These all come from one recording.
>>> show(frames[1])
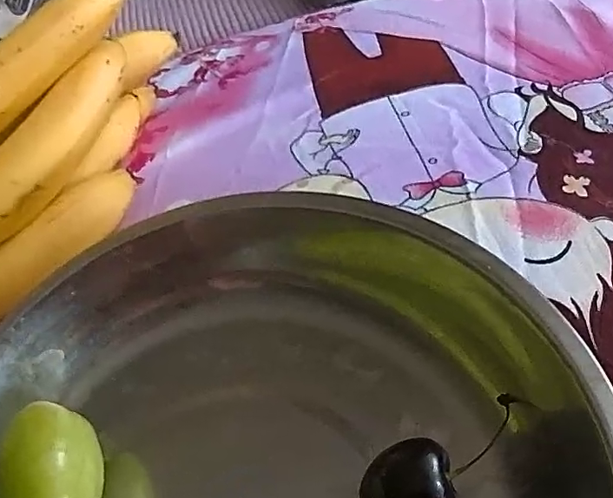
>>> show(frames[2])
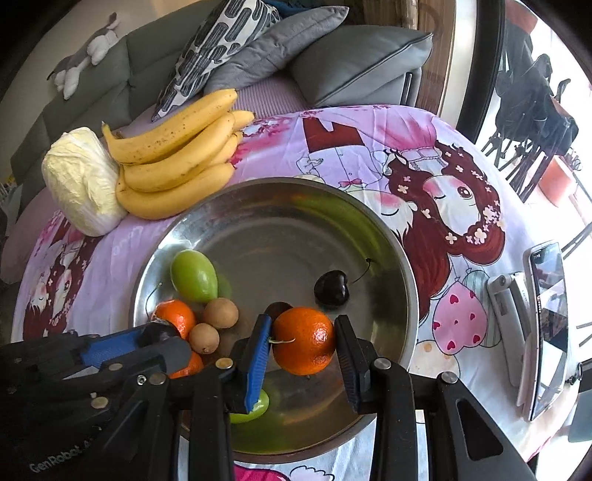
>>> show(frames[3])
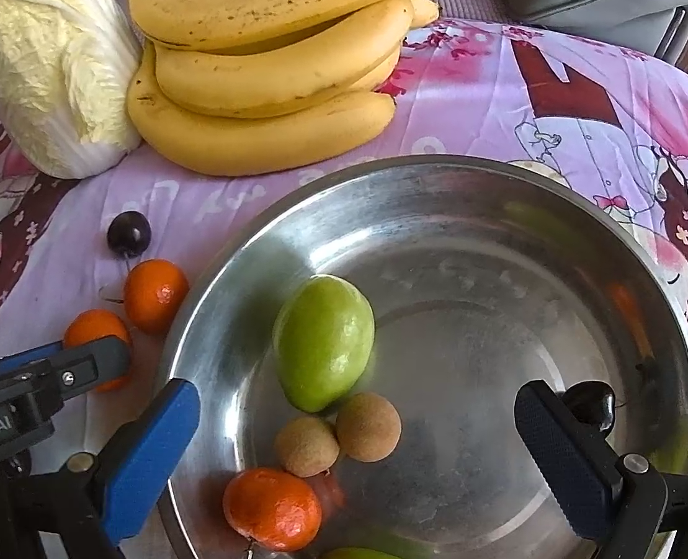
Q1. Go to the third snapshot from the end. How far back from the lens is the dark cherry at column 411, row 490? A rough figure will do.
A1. About 125 mm.

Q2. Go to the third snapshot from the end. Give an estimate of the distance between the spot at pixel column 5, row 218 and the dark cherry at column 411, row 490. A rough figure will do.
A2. About 209 mm.

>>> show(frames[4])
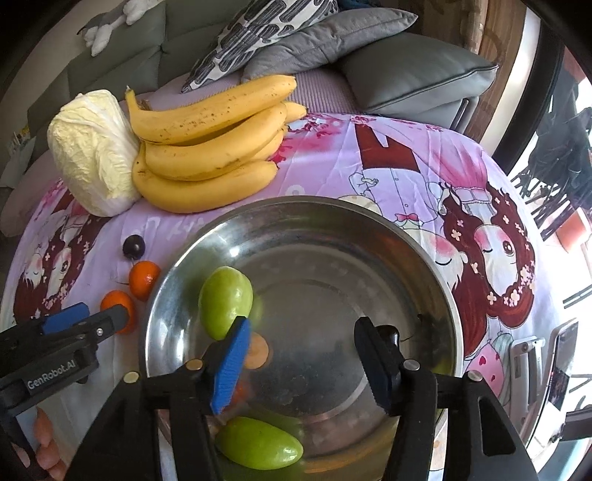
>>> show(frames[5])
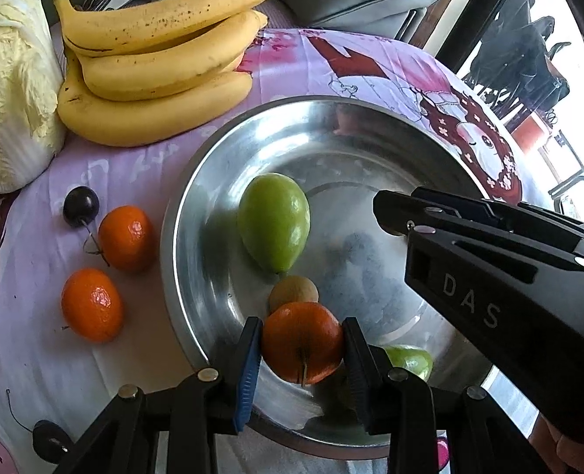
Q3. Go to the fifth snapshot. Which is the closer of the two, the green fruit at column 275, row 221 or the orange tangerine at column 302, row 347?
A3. The orange tangerine.

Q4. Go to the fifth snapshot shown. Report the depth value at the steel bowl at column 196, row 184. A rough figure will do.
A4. About 138 mm.

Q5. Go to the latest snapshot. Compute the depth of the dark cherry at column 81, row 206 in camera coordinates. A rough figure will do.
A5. About 134 mm.

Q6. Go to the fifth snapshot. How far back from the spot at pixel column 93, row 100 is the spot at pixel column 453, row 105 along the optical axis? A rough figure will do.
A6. About 145 mm.

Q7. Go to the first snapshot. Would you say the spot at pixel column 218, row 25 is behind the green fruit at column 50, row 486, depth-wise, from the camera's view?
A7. Yes.

